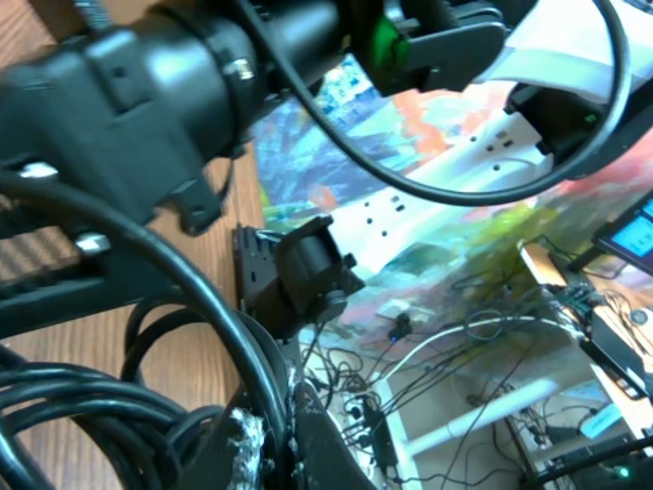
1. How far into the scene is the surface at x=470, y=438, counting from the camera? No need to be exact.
2.1 metres.
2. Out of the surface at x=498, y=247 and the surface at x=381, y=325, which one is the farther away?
The surface at x=381, y=325.
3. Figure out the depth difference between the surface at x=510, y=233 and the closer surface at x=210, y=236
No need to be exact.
0.9 metres.
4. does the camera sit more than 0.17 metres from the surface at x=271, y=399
No.
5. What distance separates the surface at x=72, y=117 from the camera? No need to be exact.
0.1 metres.
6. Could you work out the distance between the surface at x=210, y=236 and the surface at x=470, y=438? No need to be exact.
1.9 metres.
